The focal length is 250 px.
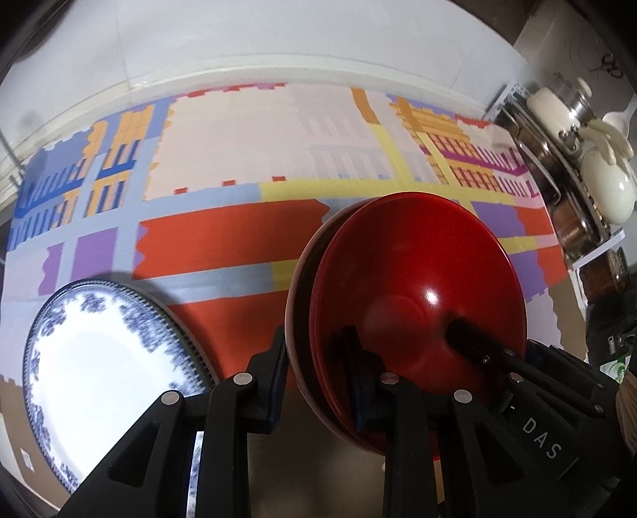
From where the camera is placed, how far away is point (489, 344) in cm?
10.4

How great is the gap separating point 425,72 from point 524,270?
37.2 centimetres

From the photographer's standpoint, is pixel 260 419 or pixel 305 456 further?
pixel 305 456

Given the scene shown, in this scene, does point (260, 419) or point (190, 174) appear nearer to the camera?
point (260, 419)

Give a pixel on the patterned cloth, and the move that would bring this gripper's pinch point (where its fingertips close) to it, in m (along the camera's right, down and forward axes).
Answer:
(247, 131), offset (-0.078, -0.194, 0.110)

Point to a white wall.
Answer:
(278,35)

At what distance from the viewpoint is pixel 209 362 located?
0.462ft

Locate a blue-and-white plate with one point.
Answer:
[108,358]

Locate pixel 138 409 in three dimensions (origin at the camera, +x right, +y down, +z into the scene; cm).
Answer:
(-12.6, 9.9, 11.9)

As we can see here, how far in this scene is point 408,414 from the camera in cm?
6.0

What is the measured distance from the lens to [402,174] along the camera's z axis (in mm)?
257

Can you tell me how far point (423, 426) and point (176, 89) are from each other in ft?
1.396

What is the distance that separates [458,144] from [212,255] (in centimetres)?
41.1

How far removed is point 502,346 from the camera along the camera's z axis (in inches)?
3.89

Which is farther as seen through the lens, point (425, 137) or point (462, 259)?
point (425, 137)

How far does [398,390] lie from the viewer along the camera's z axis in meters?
0.071

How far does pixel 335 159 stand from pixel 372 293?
165mm

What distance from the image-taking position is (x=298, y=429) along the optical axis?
0.143m

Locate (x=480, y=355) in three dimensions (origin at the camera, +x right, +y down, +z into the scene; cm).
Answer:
(9.0, 4.6, 10.6)

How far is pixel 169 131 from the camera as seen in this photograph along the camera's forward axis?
8.87 inches
